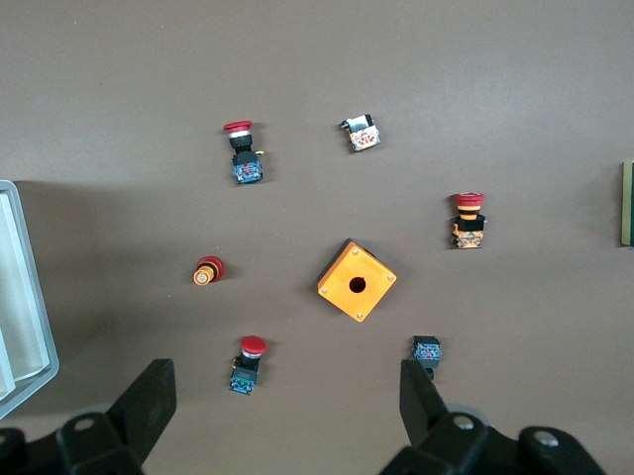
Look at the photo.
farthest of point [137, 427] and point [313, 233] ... Point [313, 233]
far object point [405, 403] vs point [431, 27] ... Point [431, 27]
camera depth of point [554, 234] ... 55.1 centimetres
